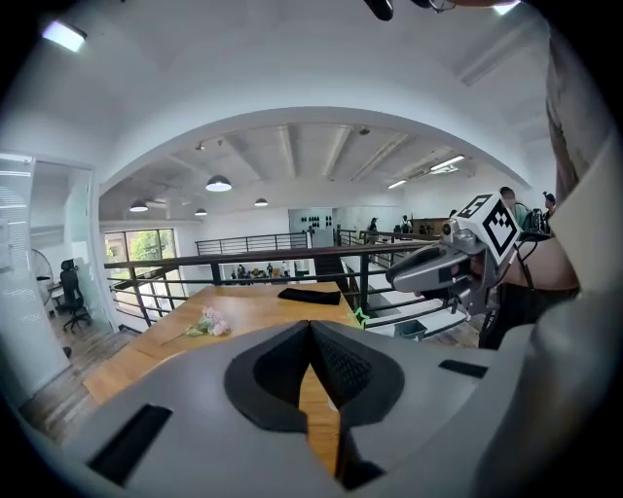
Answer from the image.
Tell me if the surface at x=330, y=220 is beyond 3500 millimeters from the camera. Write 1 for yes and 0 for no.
1
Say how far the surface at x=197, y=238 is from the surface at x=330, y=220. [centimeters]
664.7
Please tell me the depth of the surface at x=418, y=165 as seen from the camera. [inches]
159.8
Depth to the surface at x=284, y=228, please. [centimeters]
668.2
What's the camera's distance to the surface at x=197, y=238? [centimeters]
627.8
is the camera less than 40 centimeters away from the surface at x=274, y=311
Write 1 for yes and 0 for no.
0
